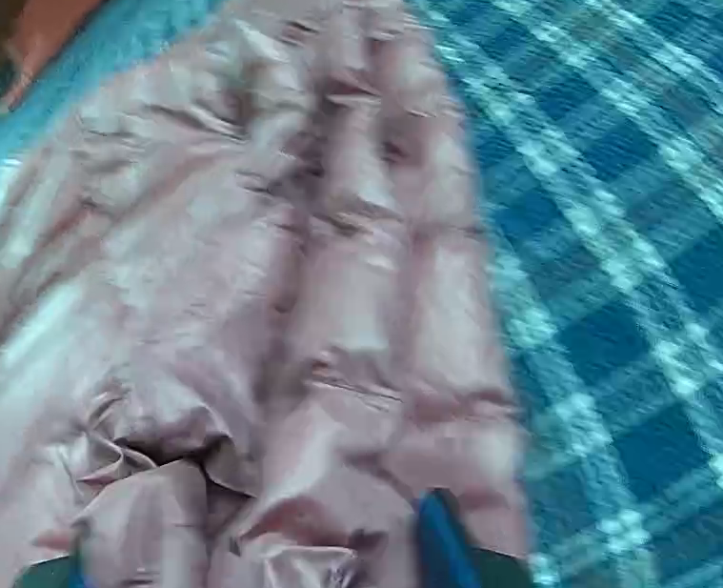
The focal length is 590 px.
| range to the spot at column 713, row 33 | 0.172 meters. |
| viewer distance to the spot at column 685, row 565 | 0.113 meters. |
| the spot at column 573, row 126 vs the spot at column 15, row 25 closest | The spot at column 573, row 126. |
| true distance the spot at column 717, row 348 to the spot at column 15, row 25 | 1.980 meters. |
